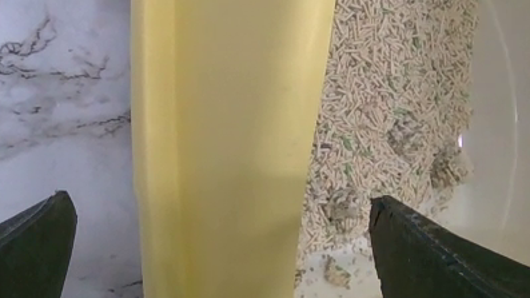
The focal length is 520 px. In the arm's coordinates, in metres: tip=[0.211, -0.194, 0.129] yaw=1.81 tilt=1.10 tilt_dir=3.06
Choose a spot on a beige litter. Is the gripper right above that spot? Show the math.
Beige litter: at (394, 112)
Where the gripper would land: (178, 209)
Error right in the picture ≈ 0.175 m
Error up in the picture ≈ 0.060 m
Picture right, in the arm's axes = (cos(yaw), sin(yaw)) = (cos(1.81), sin(1.81)) = (-0.237, 0.972)
Picture up, in the arm's axes = (-sin(yaw), cos(yaw)) = (-0.972, -0.237)
Move = error right × picture right + error up × picture up = 0.175 × (-0.237, 0.972) + 0.060 × (-0.972, -0.237) = (-0.100, 0.156) m
Goal = tip + move = (0.211, -0.194) + (-0.100, 0.156) = (0.111, -0.038) m
Distance to move = √((-0.100)² + 0.156²) = 0.185 m
Lined up (within 0.02 m)? 0.185 ≥ 0.02, so no
